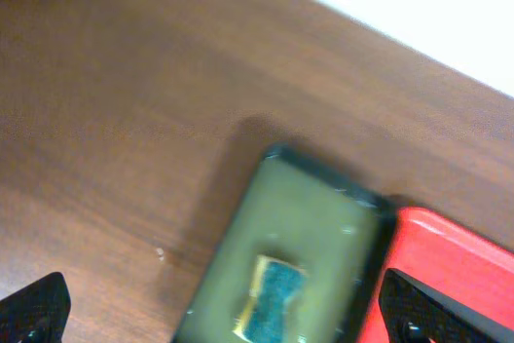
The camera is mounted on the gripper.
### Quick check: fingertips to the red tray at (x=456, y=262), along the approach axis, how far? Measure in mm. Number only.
253

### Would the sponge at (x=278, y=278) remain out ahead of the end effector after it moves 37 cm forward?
Nope.

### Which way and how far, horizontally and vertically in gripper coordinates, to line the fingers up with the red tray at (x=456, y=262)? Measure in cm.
right 30.4; down 21.4

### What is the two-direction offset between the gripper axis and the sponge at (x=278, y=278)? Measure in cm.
right 5.8; down 18.7

